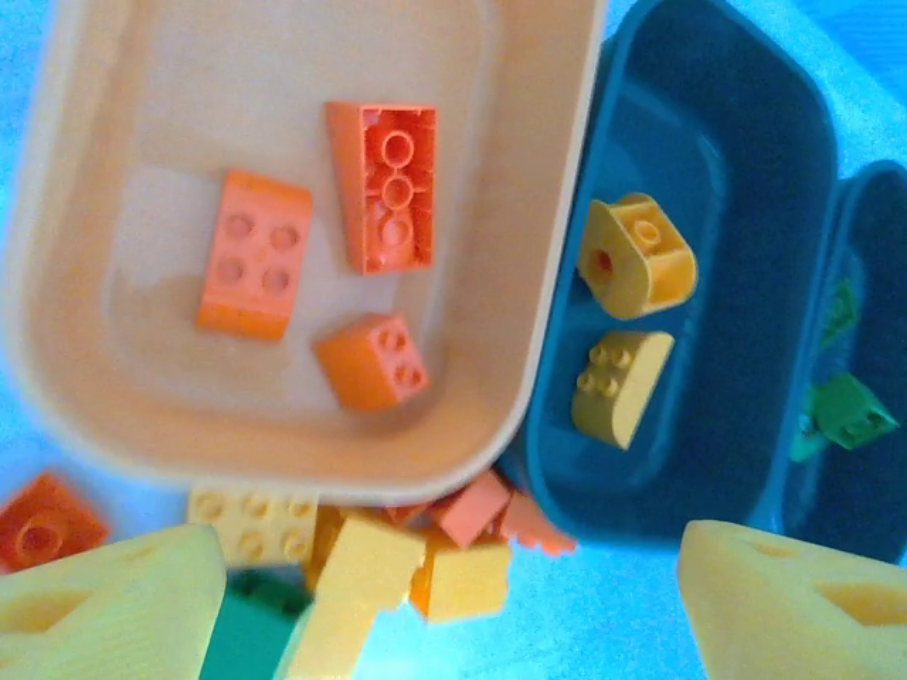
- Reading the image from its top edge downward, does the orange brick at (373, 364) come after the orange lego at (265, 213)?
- yes
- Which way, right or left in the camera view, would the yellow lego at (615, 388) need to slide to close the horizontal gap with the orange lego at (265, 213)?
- left
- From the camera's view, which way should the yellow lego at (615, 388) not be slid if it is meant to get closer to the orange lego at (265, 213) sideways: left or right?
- right
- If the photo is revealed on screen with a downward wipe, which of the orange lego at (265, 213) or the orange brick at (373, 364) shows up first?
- the orange lego
